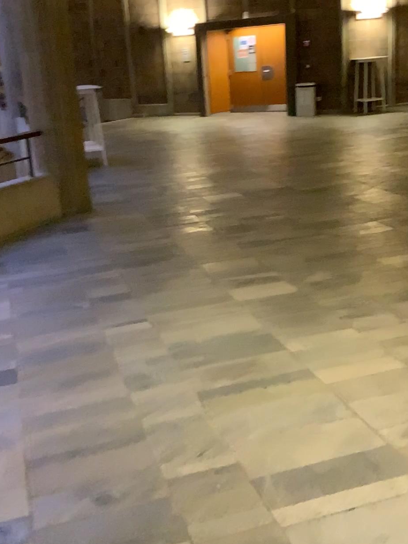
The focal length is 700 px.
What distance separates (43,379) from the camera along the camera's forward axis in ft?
12.1

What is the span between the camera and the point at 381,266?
4.96 metres

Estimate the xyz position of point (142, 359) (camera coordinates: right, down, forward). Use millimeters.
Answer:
(-328, 467, 3820)

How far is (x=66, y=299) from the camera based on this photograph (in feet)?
15.9

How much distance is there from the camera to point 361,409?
3151mm

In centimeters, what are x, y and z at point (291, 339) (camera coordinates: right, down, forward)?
(49, 37, 394)

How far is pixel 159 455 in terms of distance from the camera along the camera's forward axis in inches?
115

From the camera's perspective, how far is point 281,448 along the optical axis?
114 inches

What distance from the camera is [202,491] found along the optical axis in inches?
105

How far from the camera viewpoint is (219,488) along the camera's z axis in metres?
2.67

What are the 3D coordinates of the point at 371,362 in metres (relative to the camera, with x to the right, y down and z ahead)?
(0.85, 0.46, 3.59)

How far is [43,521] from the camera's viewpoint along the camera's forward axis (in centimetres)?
256
